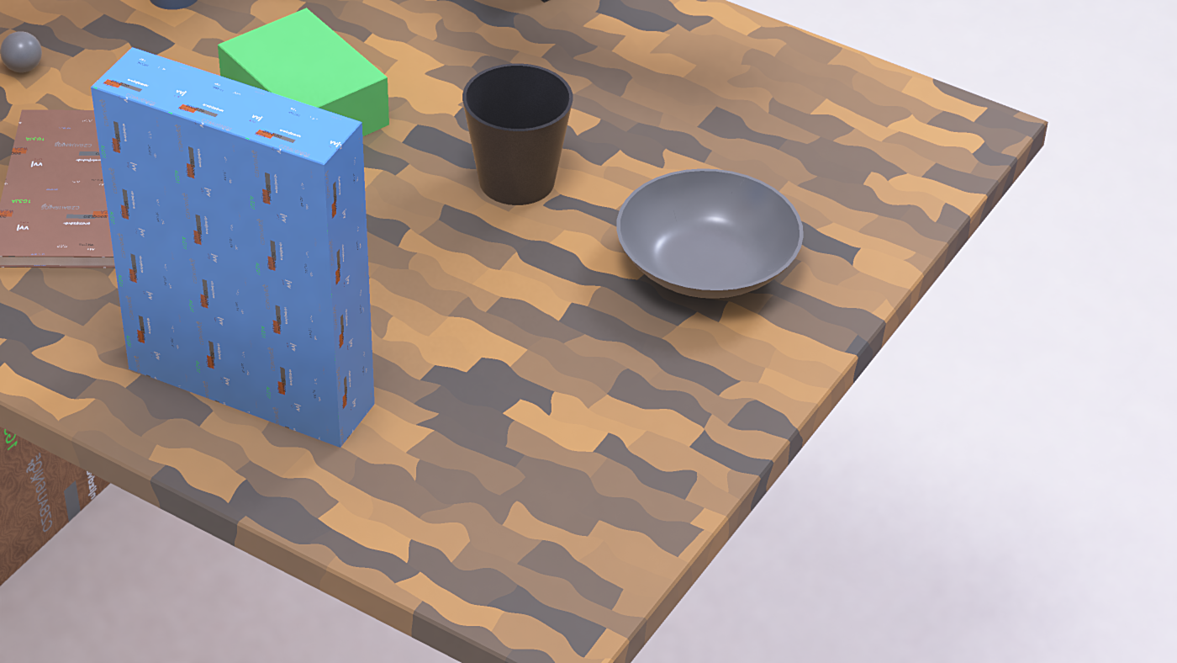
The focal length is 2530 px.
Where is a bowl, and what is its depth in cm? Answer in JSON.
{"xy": [709, 232], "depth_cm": 207.8}
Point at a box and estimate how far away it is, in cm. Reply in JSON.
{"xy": [239, 243], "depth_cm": 179.7}
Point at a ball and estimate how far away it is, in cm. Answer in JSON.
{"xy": [20, 51], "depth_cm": 219.4}
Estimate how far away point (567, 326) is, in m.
2.00
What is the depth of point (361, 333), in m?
1.86
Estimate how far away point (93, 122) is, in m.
2.15
